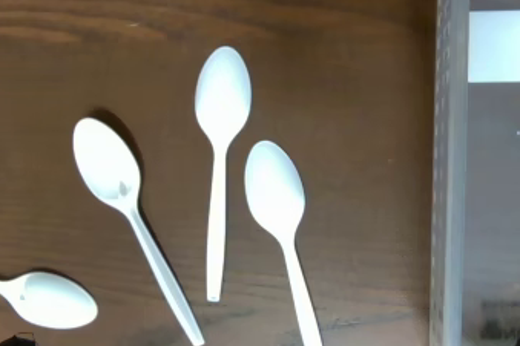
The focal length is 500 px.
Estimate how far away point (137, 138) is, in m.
0.337
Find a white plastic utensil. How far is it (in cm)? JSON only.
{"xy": [223, 98], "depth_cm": 32.5}
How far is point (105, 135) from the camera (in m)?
0.325
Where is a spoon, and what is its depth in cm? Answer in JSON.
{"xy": [273, 184], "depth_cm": 32.7}
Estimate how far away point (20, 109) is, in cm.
34.5
